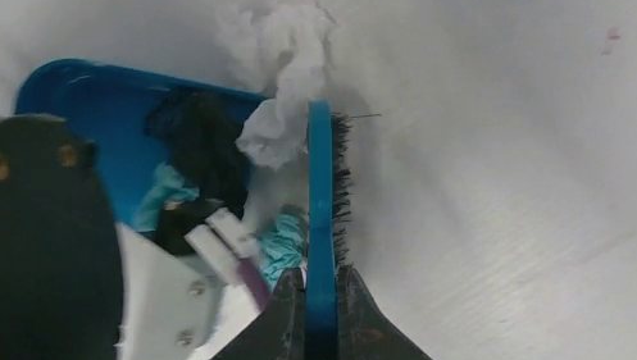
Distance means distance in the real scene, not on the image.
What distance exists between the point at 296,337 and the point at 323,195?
0.149 feet

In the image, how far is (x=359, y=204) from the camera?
0.866 ft

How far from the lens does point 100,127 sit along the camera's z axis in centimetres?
28.0

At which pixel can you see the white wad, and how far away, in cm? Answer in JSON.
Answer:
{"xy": [278, 49], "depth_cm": 26.3}

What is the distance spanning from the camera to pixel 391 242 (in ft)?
0.862

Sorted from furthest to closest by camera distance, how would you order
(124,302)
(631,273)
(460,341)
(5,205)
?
(460,341) → (631,273) → (124,302) → (5,205)

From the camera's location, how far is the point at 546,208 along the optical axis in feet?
0.802

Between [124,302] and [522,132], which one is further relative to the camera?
[522,132]

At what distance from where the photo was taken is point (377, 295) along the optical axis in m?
0.268

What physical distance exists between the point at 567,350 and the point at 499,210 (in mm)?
74

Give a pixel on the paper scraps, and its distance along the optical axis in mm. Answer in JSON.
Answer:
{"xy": [196, 133], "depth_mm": 260}

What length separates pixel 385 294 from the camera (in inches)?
10.50

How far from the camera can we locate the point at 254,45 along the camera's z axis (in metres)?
0.266

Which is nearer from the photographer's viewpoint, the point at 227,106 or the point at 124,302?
the point at 124,302

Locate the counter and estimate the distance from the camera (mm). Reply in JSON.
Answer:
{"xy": [619, 224], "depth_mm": 239}

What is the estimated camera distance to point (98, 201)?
0.388ft

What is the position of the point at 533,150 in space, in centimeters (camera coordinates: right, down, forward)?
(9.5, -1.3, 24.3)

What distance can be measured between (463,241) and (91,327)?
184 mm

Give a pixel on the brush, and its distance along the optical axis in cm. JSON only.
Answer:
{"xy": [321, 172], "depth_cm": 13.3}

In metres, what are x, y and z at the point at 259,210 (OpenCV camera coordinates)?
(-0.029, 0.015, 0.274)

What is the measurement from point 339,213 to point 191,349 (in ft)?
0.327
